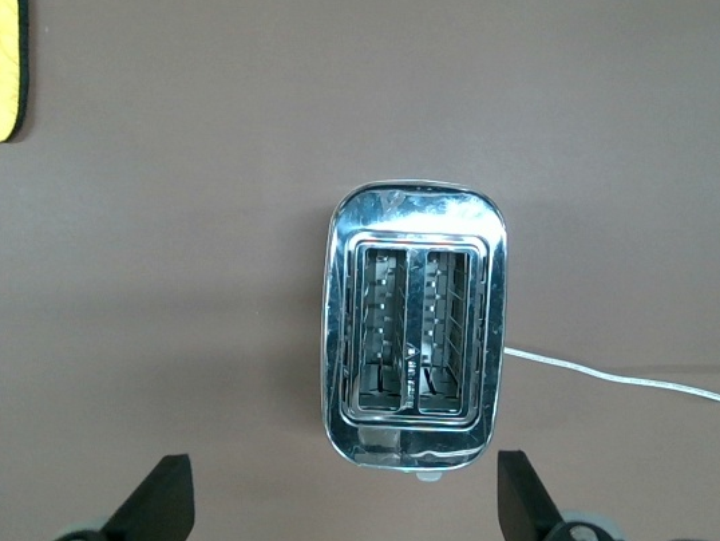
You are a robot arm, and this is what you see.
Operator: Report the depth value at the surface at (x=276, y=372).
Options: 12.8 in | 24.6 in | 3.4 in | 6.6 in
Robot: 24.6 in
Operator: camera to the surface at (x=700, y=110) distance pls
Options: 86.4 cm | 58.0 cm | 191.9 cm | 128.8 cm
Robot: 58.0 cm
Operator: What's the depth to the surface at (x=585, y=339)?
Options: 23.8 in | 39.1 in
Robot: 23.8 in
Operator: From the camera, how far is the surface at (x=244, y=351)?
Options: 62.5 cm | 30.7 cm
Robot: 62.5 cm
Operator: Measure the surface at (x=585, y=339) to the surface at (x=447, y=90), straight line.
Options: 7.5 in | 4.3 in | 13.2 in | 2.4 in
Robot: 13.2 in
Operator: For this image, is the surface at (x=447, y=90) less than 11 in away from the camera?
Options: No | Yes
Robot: No
